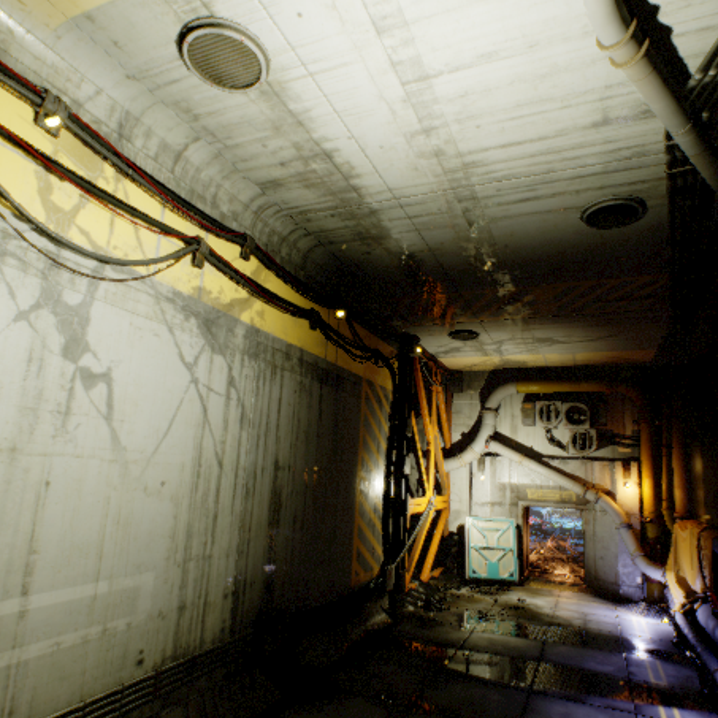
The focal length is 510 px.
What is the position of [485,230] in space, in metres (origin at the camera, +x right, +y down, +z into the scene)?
(2.03, -2.02, 8.07)

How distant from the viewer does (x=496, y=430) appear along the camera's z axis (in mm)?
17674

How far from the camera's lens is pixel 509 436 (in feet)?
57.2

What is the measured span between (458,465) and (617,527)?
16.8 feet

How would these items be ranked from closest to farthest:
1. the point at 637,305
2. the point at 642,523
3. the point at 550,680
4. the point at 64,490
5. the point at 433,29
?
the point at 433,29
the point at 64,490
the point at 550,680
the point at 637,305
the point at 642,523

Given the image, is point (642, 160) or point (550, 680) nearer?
point (642, 160)

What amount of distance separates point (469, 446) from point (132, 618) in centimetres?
1326

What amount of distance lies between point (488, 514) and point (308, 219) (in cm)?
1250

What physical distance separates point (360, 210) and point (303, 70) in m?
2.71

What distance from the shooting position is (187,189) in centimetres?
661

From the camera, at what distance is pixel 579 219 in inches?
297

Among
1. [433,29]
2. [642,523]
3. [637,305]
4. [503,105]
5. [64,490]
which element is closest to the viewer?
[433,29]

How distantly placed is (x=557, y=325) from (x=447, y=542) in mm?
8757

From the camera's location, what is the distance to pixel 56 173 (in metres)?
5.01

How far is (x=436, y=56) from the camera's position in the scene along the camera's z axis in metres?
4.84

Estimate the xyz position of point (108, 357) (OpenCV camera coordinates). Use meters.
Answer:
(-2.62, -0.01, 5.42)

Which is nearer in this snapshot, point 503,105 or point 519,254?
point 503,105

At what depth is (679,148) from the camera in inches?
221

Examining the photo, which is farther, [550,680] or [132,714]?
[550,680]

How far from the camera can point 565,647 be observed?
10006 mm

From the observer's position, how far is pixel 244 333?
7.53m

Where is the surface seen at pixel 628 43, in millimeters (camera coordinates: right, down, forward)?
(2244, -2606, 4235)

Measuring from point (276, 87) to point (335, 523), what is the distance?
7505 millimetres
